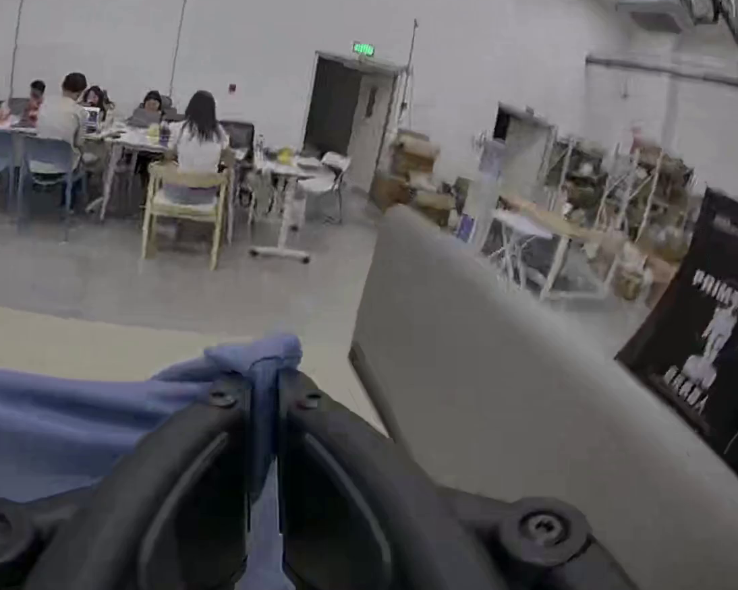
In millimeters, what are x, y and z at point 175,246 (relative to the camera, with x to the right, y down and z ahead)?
(-1517, -354, 2749)

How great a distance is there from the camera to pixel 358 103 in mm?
6187

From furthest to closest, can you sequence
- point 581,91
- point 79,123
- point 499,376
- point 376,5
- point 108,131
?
point 581,91
point 376,5
point 108,131
point 79,123
point 499,376

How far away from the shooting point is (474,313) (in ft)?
2.46

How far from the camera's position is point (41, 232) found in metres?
2.18

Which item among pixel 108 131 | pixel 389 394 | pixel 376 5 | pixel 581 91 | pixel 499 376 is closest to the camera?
pixel 499 376

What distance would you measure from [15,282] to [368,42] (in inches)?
221.50

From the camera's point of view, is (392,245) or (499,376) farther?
(392,245)

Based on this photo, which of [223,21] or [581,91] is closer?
[223,21]

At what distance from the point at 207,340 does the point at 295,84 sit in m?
5.02

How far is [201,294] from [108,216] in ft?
5.20

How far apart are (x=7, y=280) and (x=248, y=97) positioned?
4302 mm

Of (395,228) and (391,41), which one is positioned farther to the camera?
(391,41)

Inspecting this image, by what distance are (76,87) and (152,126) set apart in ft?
3.27

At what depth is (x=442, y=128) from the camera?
628.9 centimetres

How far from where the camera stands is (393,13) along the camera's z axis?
16.305 feet

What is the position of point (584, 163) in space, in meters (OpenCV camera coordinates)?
(5.084, -2.623, 7.746)

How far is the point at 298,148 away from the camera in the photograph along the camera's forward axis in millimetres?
5451

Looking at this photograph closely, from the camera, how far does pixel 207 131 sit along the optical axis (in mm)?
2217

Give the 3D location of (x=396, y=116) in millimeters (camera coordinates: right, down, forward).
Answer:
(567, -2859, 5862)

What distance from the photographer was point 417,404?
2.978 feet

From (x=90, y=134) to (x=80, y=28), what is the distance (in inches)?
111.90

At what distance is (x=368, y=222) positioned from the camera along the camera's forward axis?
4.90 m
